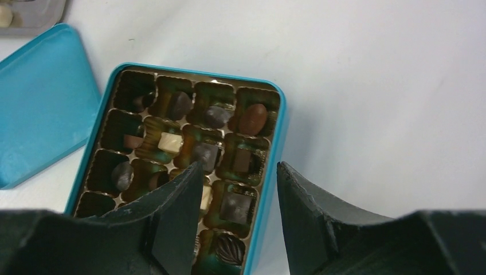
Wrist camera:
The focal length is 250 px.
Along the direction of approach, how far does the lid lie ahead of the tips?
A. 61.2 inches
B. 7.1 inches
C. 29.9 inches
D. 14.6 inches
B.
Is the lid found on the right side of the jaws from the camera's view?
A. No
B. Yes
A.
